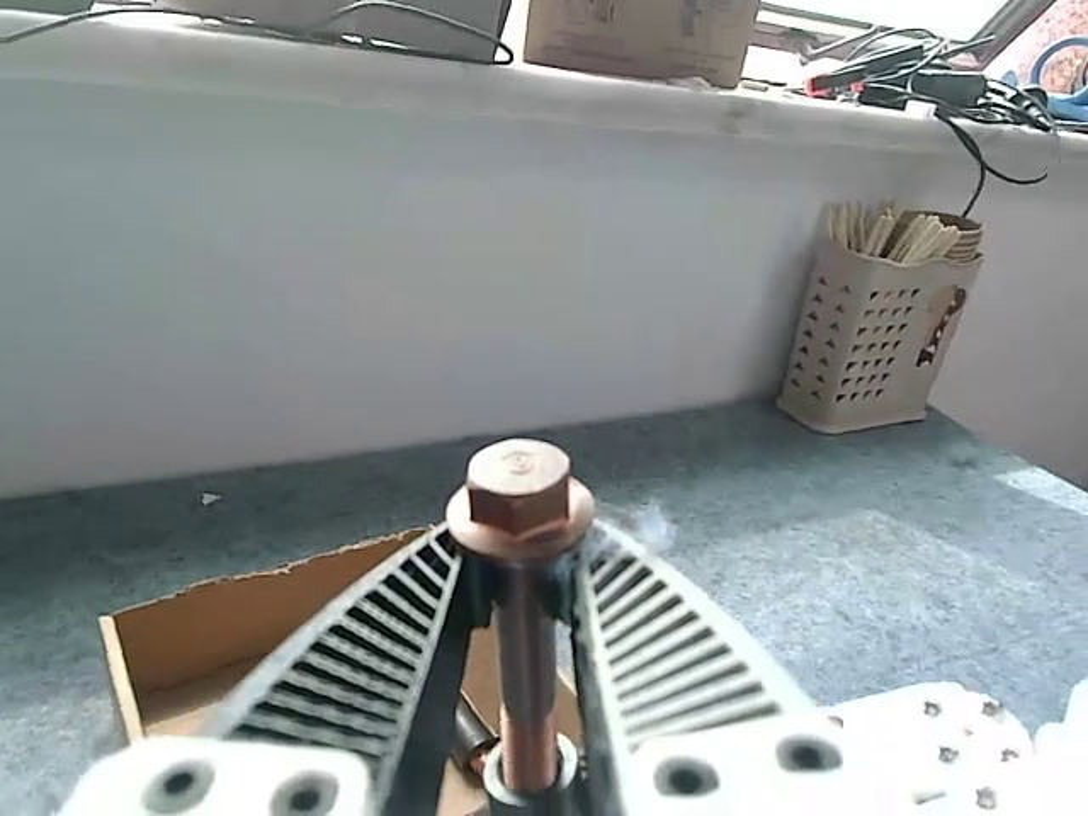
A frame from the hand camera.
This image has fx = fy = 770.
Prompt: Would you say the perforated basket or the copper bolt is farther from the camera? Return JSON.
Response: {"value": "perforated basket"}

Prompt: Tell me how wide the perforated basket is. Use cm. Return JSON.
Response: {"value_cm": 13.9}

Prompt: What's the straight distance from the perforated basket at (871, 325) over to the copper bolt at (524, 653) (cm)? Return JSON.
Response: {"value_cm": 59.0}

